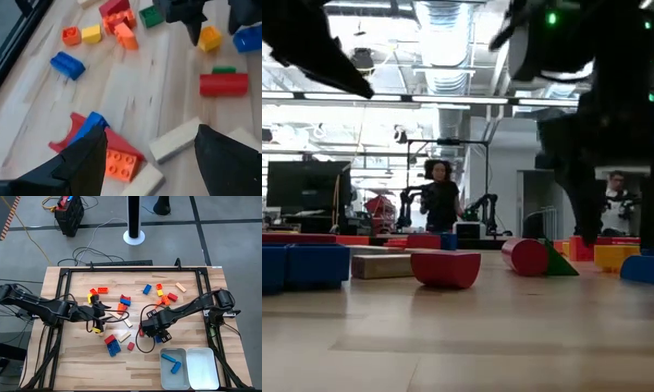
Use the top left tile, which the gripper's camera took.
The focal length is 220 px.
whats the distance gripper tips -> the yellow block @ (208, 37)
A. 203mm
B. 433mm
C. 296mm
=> C
